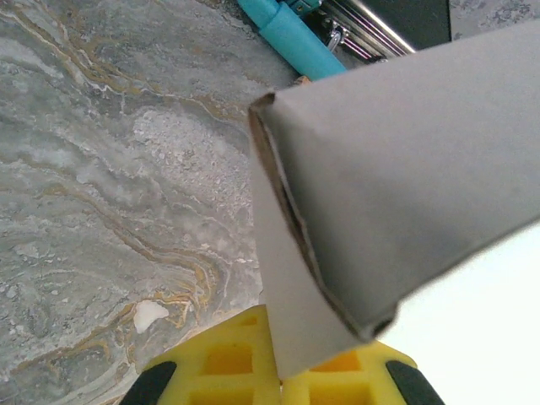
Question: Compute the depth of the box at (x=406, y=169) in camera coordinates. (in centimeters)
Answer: 4.9 cm

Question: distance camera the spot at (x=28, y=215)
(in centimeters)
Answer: 17.0 cm

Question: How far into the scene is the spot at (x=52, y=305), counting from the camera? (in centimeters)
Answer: 17.3 cm

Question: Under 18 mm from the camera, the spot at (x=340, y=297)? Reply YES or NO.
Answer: NO

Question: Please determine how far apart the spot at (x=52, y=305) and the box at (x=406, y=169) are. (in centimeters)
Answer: 19.4 cm

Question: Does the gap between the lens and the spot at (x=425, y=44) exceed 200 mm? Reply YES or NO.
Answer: YES

